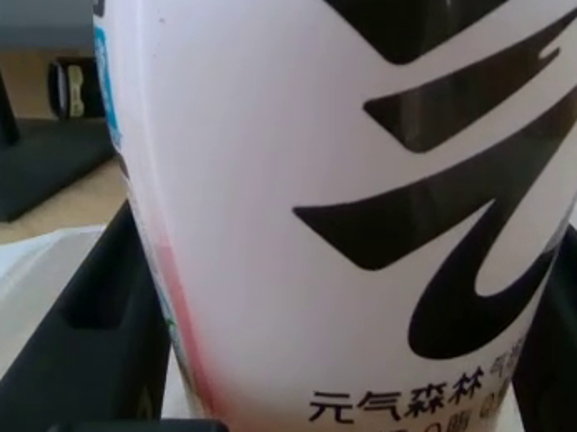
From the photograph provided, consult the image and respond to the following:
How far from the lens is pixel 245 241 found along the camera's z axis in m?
0.064

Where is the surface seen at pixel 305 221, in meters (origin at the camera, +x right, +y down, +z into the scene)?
(0.002, 0.001, 0.061)

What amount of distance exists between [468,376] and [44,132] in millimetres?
505

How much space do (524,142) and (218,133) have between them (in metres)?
0.034

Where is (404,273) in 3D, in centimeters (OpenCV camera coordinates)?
(1.4, 0.7, 6.5)

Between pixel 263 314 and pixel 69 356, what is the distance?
0.030m

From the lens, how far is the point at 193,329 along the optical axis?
75mm

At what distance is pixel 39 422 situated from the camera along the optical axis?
0.224 feet

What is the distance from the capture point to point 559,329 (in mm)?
83

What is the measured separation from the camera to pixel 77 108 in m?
0.566

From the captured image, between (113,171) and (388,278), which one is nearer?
(388,278)

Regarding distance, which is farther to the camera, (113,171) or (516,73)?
(113,171)

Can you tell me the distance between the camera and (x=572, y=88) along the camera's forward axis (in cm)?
6.0

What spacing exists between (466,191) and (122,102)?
1.61 inches

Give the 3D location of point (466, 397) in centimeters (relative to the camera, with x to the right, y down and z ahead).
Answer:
(2.5, 2.6, 7.9)

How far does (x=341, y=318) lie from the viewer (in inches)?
2.65

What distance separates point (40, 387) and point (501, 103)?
0.219 feet

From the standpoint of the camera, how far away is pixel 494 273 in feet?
0.225

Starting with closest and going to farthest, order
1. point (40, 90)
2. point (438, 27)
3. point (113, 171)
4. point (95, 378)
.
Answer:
point (438, 27) < point (95, 378) < point (113, 171) < point (40, 90)

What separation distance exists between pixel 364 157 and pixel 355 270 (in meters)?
0.014

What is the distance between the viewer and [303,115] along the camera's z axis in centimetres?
5.5

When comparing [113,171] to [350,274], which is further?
[113,171]

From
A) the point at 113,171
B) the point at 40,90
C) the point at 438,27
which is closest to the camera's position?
the point at 438,27
